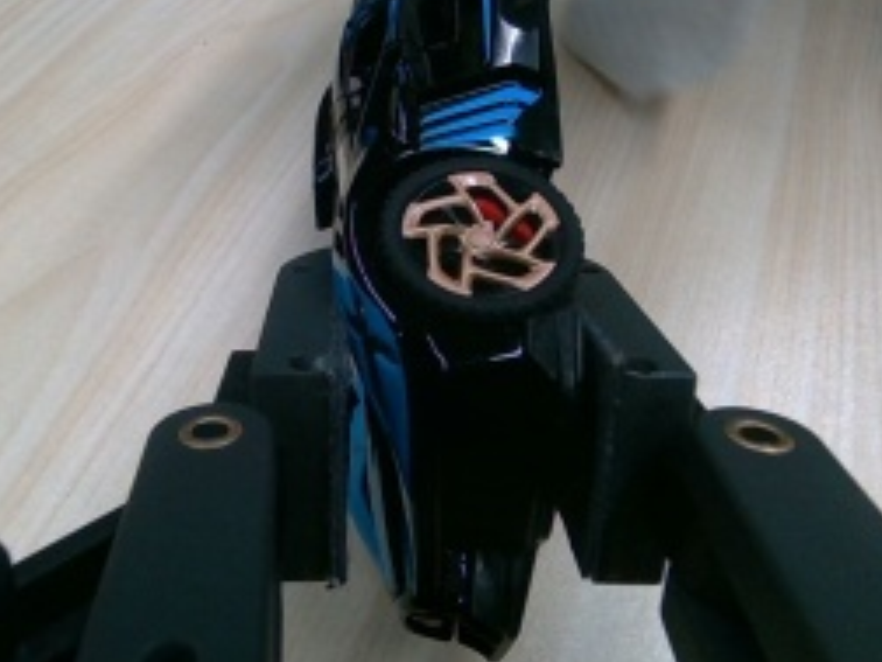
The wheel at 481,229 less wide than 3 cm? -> yes
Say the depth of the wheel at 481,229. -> 7.1 cm
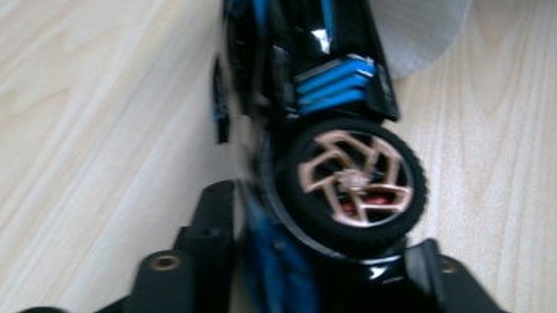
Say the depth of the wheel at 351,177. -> 6.5 cm
